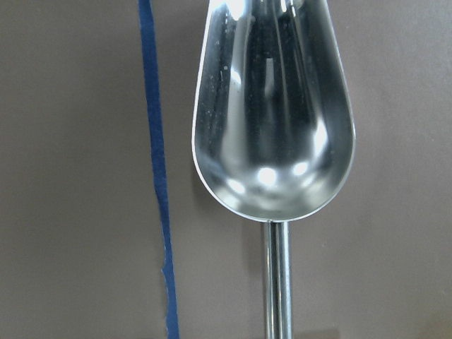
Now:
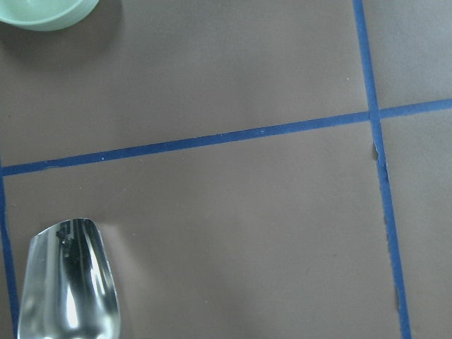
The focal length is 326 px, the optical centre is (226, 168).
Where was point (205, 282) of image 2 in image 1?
[433, 115]
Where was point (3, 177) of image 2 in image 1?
out of view
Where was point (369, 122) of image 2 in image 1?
out of view
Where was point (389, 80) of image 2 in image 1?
out of view
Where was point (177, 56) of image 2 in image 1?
out of view
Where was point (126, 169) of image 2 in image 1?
out of view
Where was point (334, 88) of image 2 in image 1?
out of view
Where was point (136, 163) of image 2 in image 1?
out of view
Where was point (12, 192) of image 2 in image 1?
out of view
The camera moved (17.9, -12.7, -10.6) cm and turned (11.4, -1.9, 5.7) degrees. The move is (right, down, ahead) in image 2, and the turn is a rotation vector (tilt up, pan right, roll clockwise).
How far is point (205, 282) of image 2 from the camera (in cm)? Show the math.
Match in image 1: (433, 115)
Lens distortion: small
Corrected for the turn = (433, 115) rotated by (-11.4, 1.9, -5.7) degrees = (441, 159)
Parallax in x = 441 - 205 = 236 px
Pixels from centre = 441 - 226 = 215 px
Depth = (focal length · move right - pixels from centre · move ahead) / parallax = (326 · 17.9 - 215 · (-10.6)) / 236 = (5835.4 - (-2279)) / 236 = 8114.4 / 236 = 34.4 cm
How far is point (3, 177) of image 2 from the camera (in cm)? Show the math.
Match in image 1: out of view, so can't triangulate
Depth by eye ≈ 34.5 cm
